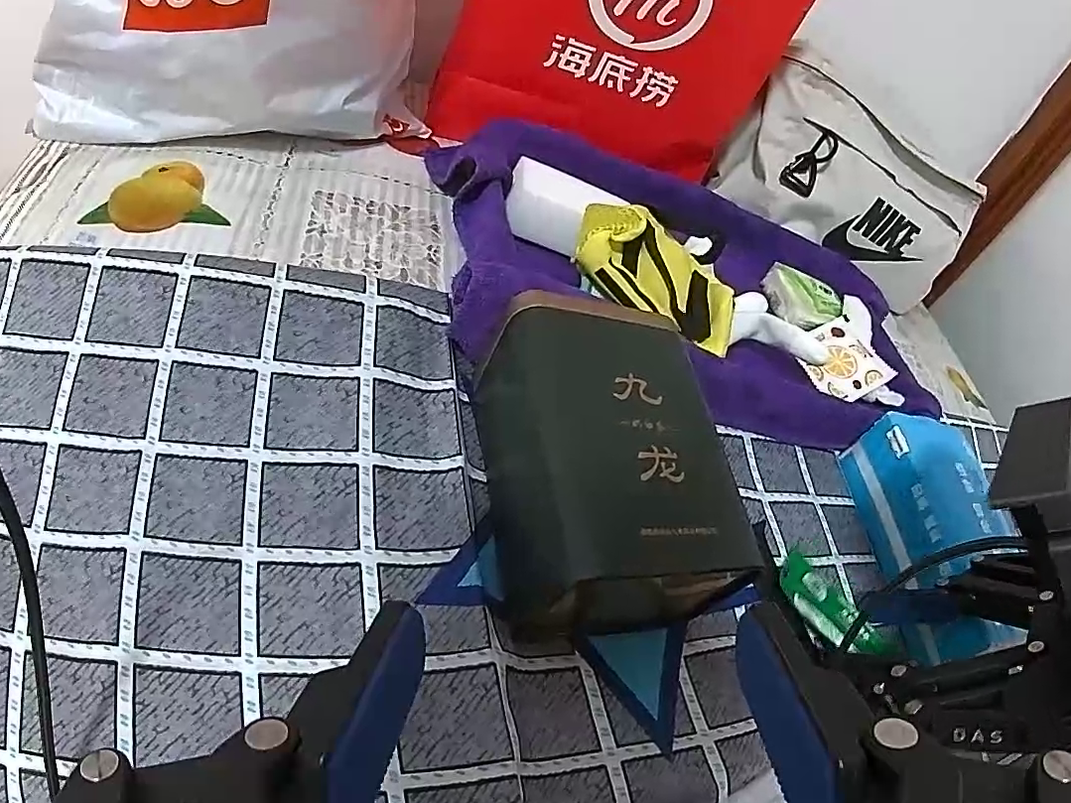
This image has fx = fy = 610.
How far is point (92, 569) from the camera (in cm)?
15.3
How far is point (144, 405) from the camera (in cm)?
18.7
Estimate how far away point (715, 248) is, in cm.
40.4
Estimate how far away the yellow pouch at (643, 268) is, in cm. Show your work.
Physical span ≈ 10.3 cm
Endpoints: (585, 213), (727, 348)
Span in pixels = √((727 - 585)² + (348 - 213)²) = 196 px
Distance = focal length × physical span / span in pixels = 610 × 10.3 / 196 = 32.1 cm
